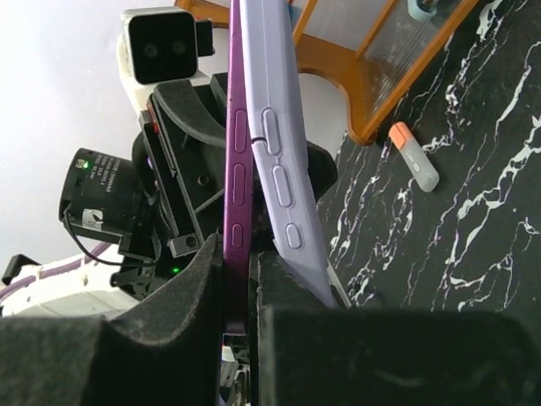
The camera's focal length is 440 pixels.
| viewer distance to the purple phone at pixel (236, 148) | 121 mm |
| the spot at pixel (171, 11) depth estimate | 258 mm |
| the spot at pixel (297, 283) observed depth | 98 mm |
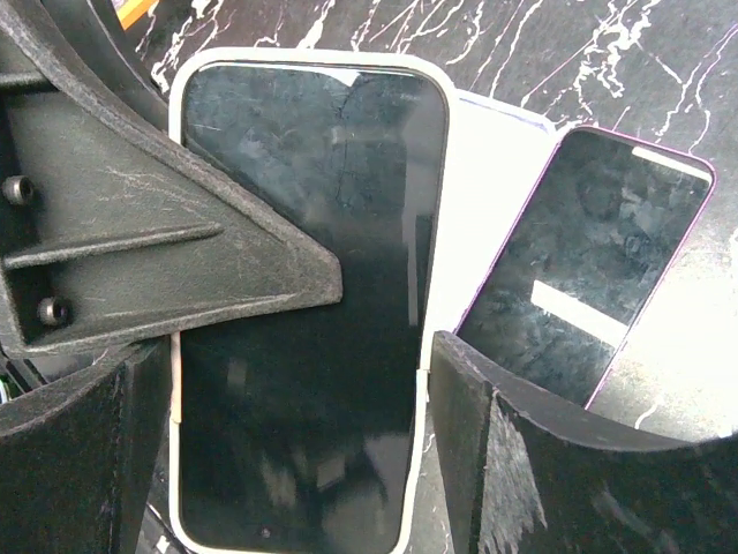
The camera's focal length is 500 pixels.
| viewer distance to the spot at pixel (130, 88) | 135 mm |
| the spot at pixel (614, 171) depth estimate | 256 mm |
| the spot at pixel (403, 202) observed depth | 134 mm |
